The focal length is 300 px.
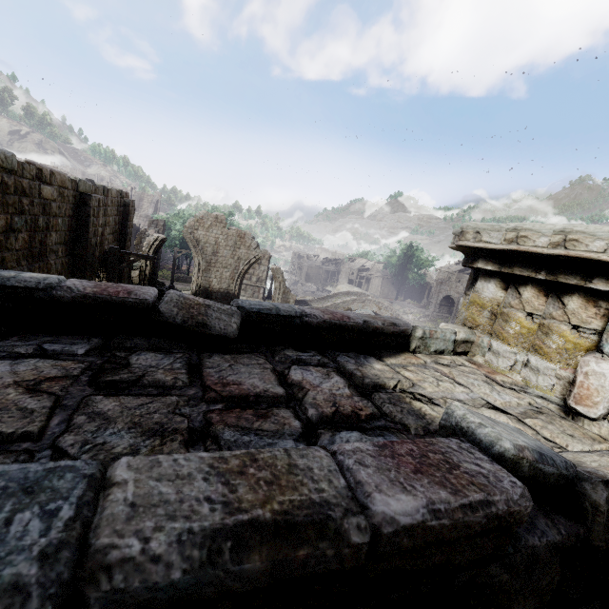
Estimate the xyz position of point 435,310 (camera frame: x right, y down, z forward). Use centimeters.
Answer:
(2077, 98, 4834)

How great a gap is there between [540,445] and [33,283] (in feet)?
9.12

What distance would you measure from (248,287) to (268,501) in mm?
33141

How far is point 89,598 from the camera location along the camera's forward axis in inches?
18.6

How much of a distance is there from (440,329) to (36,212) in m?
9.69

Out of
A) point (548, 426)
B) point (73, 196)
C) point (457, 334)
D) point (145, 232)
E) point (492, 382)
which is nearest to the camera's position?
point (548, 426)

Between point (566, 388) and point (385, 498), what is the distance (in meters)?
2.62

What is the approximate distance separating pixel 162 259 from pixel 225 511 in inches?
2797

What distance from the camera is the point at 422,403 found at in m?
1.91

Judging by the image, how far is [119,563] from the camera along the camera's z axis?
1.64 ft

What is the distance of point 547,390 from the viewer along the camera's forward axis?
258cm

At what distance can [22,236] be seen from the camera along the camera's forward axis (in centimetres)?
728

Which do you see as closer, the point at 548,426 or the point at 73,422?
the point at 73,422

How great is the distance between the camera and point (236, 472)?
28.7 inches

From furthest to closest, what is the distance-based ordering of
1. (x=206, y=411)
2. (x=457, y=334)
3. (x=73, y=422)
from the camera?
(x=457, y=334), (x=206, y=411), (x=73, y=422)

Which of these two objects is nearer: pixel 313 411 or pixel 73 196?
pixel 313 411

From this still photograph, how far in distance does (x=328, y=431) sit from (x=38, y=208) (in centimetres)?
980

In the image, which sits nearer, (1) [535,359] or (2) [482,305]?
(1) [535,359]

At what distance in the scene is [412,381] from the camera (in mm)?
2254

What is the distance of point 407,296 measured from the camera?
243 ft

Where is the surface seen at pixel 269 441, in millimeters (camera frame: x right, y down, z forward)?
(-146, 572, 1276)

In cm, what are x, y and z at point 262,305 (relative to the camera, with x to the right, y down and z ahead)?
(-34, 1, 244)

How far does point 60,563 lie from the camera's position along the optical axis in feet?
1.59
